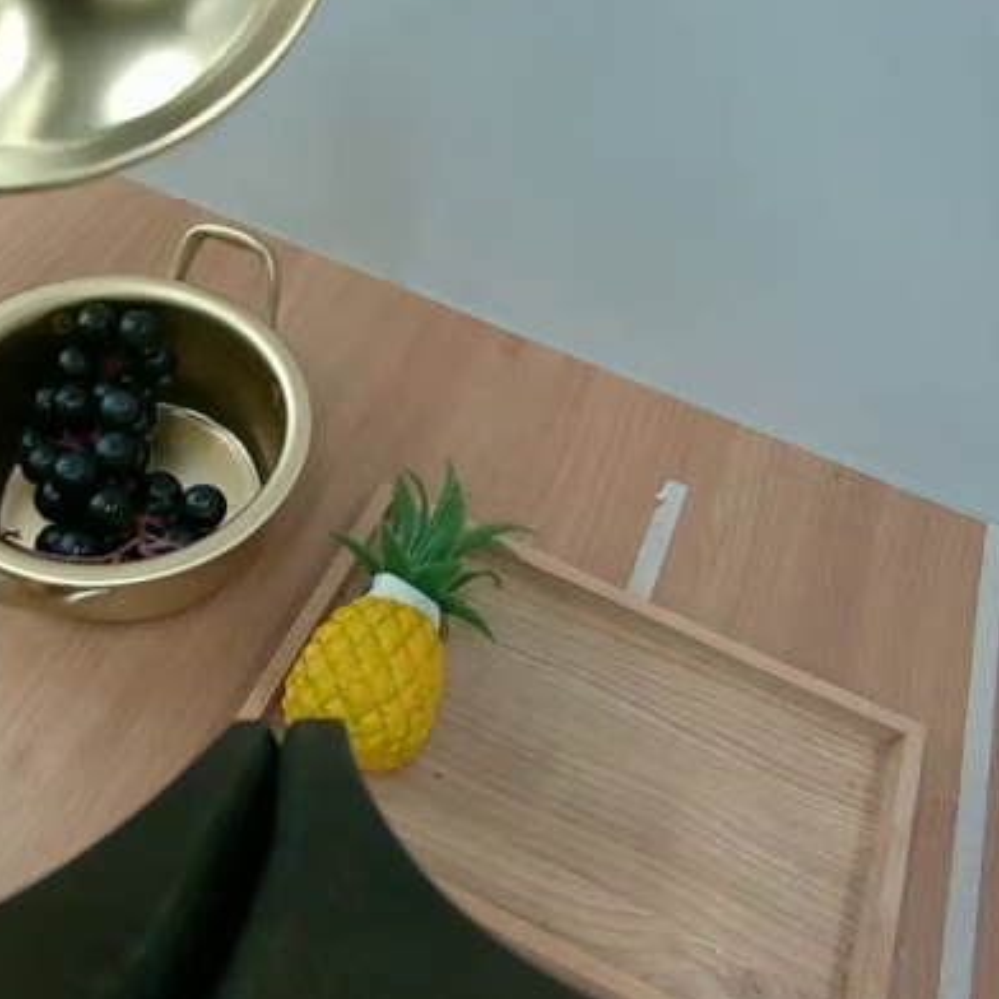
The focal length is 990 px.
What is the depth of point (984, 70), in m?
0.358
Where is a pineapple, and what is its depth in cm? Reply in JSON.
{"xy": [370, 674], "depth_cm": 35.9}
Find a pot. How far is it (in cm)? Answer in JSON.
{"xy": [233, 414], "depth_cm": 48.1}
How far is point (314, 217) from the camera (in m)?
0.559
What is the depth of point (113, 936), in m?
0.063
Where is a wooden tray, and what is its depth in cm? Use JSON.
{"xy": [653, 804], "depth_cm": 40.0}
